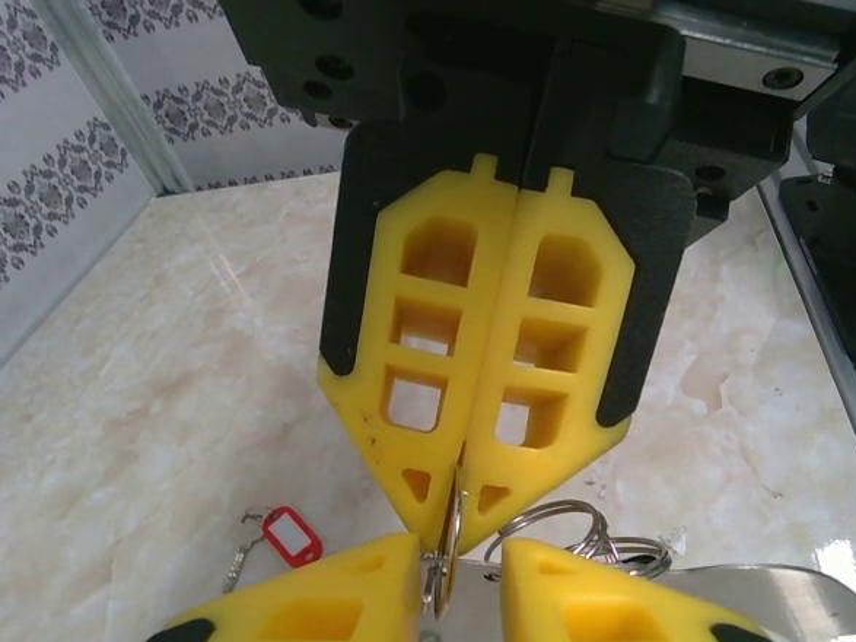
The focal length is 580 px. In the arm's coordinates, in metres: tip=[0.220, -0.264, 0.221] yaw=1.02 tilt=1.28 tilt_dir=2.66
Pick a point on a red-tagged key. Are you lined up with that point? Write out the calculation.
Red-tagged key: pixel (289, 533)
Going straight down, the gripper lands at: (461, 564)
Gap right in the picture ~ -0.153 m
Gap up in the picture ~ 0.135 m
Picture right, in the arm's axes = (cos(yaw), sin(yaw)) = (cos(1.02), sin(1.02)) = (0.523, 0.852)
Picture up, in the arm's axes = (-sin(yaw), cos(yaw)) = (-0.852, 0.523)
Move = gap right * picture right + gap up * picture up = -0.153 * (0.523, 0.852) + 0.135 * (-0.852, 0.523) = (-0.195, -0.060) m
New position = tip + move = (0.220, -0.264) + (-0.195, -0.060) = (0.025, -0.324) m
Length of the move = sqrt((-0.195)**2 + (-0.060)**2) = 0.204 m
Lined up (within 0.02 m)? 0.204 >= 0.02, so no
